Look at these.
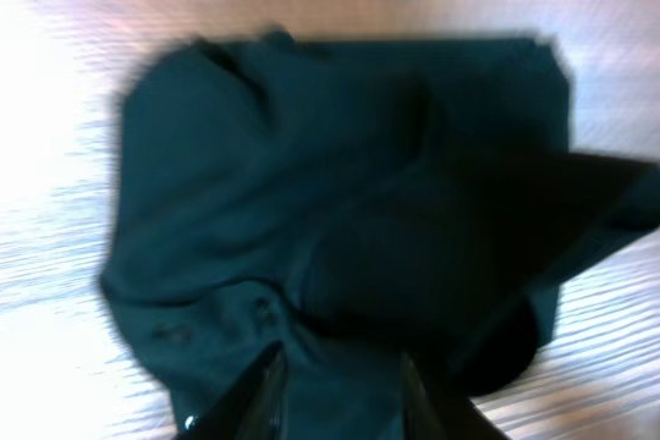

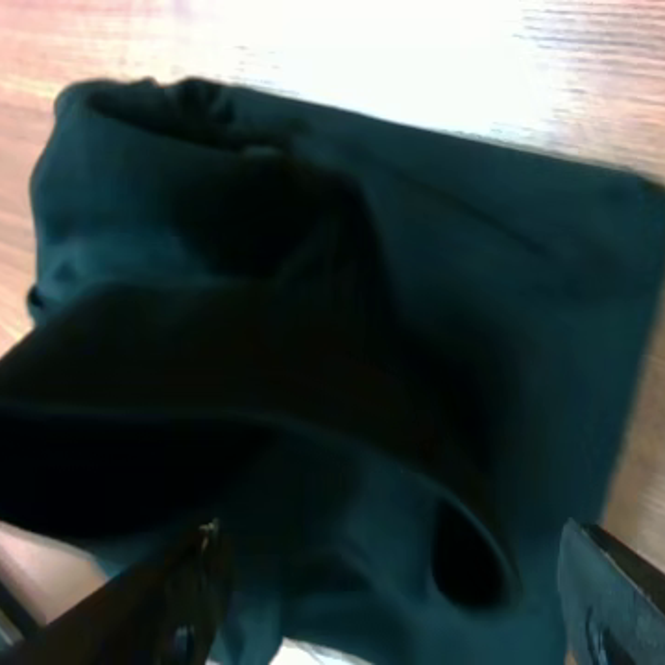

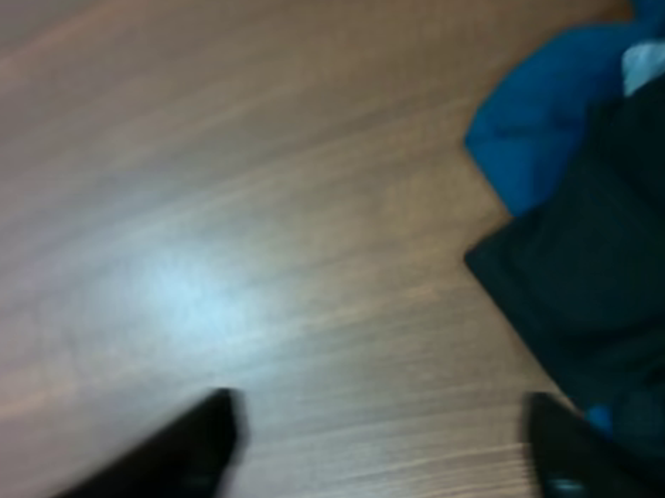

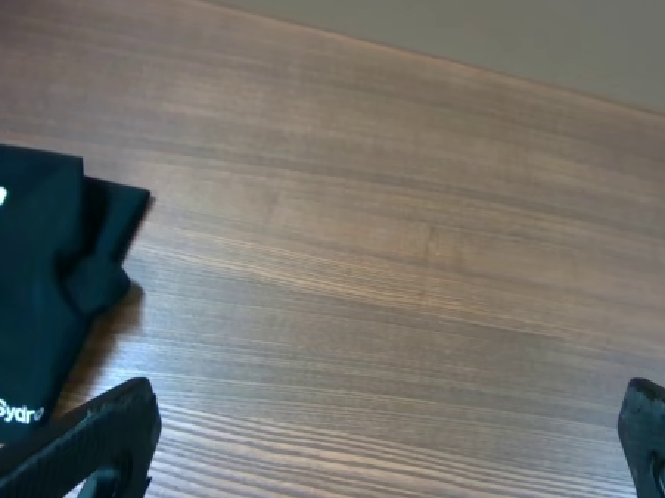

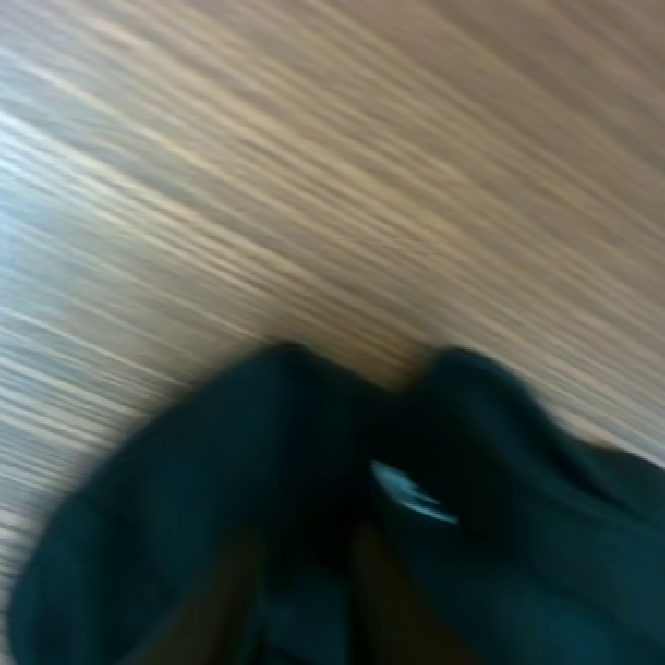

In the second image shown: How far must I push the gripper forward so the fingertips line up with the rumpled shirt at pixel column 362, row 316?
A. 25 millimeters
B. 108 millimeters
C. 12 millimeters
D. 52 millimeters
B. 108 millimeters
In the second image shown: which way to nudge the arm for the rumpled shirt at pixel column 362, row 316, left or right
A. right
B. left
B. left
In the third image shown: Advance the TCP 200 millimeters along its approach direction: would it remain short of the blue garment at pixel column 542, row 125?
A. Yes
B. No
A. Yes
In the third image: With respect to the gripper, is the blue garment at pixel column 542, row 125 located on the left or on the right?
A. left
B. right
B. right
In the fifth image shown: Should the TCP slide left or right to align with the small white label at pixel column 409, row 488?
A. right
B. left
A. right
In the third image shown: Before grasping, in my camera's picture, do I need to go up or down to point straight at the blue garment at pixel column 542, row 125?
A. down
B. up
B. up
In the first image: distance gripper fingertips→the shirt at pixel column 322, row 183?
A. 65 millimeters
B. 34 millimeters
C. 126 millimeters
C. 126 millimeters
